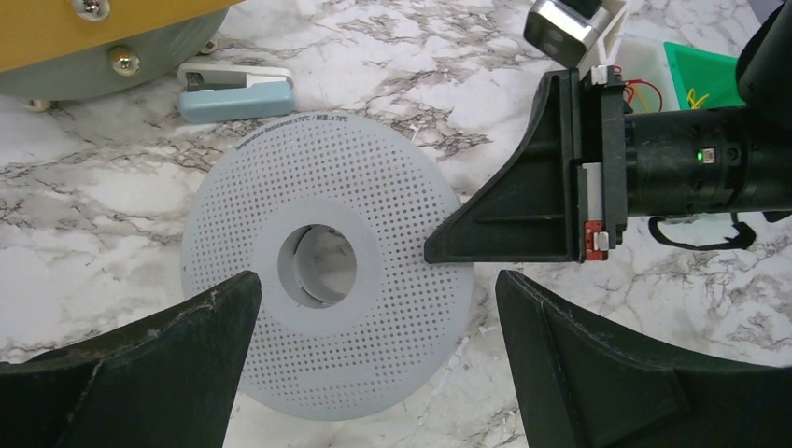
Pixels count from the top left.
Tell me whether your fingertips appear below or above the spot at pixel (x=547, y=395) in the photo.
Above
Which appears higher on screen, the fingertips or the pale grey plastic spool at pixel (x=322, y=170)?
The pale grey plastic spool at pixel (x=322, y=170)
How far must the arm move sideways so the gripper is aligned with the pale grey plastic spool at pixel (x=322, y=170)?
Left: 4.0 cm
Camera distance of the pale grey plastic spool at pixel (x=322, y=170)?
25.3 cm
